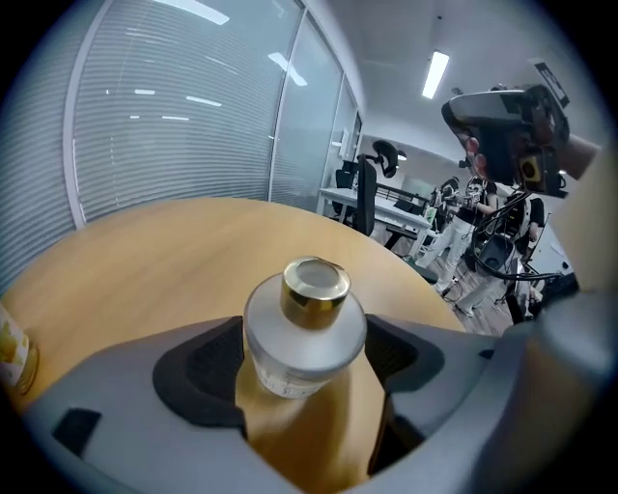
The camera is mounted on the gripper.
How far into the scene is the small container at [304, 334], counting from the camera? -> 58 millimetres
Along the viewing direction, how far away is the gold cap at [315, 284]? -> 56 millimetres
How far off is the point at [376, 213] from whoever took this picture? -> 1122 millimetres
